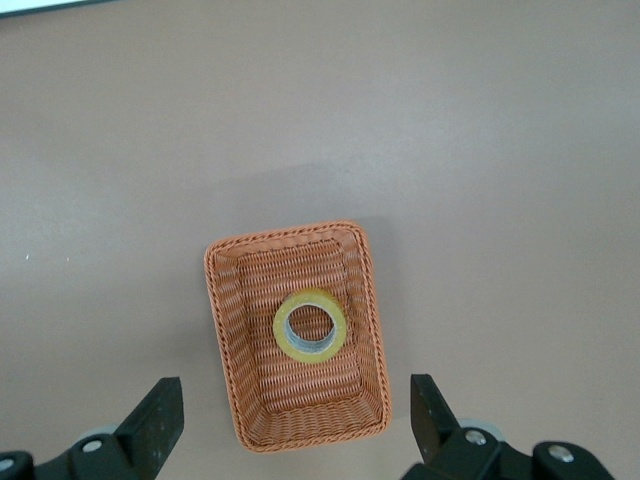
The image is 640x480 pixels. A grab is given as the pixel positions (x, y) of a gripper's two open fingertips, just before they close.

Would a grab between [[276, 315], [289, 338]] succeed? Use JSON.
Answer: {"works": false, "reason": "too_narrow"}

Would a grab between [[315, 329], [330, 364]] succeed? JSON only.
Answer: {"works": true}

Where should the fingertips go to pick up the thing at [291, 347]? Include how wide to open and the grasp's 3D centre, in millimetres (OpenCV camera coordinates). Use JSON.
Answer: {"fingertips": [[268, 319], [297, 322]], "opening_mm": 46, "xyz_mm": [-63, 127, 621]}

